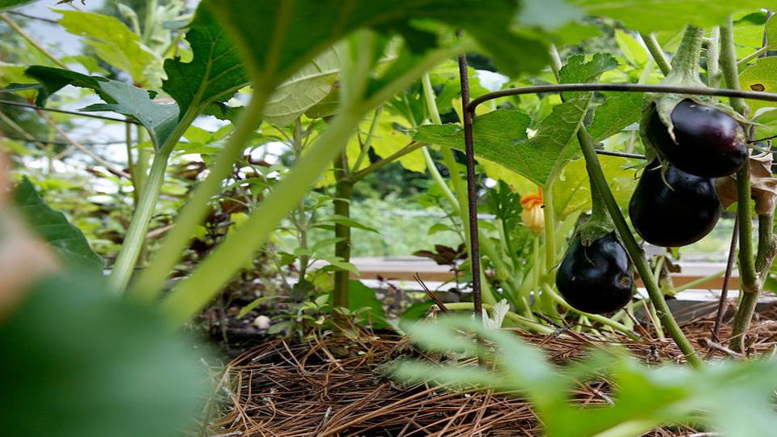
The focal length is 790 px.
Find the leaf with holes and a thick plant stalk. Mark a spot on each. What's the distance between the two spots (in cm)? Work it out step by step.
Leaf with holes: at (112, 99), depth ≈ 67.1 cm
Thick plant stalk: at (742, 207), depth ≈ 62.3 cm
Gap across the image ≈ 52.1 cm
Depth gap = 67.1 − 62.3 = 4.8 cm
Straight-line distance = √(gap across the image² + depth gap²) = √(52.1² + 4.8²) = 52.3 cm
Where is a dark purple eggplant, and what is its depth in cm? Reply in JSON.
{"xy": [698, 139], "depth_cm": 53.9}
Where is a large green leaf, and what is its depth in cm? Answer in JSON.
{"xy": [513, 126], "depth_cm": 69.7}
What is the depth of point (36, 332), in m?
0.303
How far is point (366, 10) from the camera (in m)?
0.387
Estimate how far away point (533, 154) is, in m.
0.729
